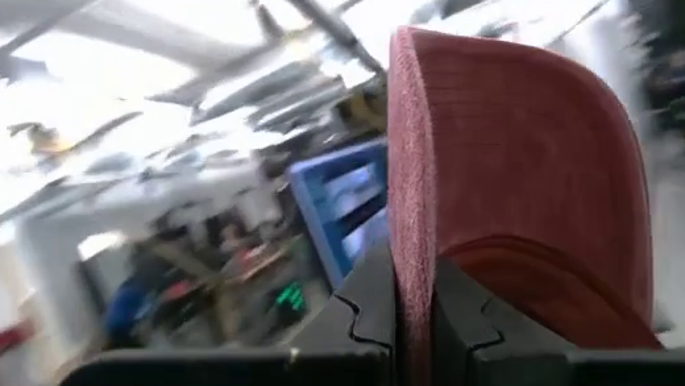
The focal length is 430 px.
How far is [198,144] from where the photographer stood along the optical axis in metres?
5.069

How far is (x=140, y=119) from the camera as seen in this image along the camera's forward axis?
5.009 metres

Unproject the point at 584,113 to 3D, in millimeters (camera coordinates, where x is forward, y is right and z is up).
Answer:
(131, 77, 25)

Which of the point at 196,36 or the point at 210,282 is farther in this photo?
the point at 210,282

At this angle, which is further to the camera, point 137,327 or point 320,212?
point 137,327

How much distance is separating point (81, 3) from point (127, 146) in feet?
6.979

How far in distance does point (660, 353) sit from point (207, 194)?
5280 millimetres

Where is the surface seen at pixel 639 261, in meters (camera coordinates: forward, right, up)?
(0.127, 0.091, -0.021)

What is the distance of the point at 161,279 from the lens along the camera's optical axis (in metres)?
4.829

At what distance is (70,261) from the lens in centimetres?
482.5

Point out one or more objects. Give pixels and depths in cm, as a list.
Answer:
- maroon cap (410, 286): 8.3 cm

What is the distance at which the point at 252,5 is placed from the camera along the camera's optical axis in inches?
152.17

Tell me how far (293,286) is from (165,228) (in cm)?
161.3

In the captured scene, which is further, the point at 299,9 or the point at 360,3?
the point at 360,3

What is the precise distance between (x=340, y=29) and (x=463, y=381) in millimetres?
3063

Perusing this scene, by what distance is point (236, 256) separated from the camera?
5.060 metres

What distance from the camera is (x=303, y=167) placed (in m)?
1.152

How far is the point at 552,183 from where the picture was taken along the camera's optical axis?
0.438ft
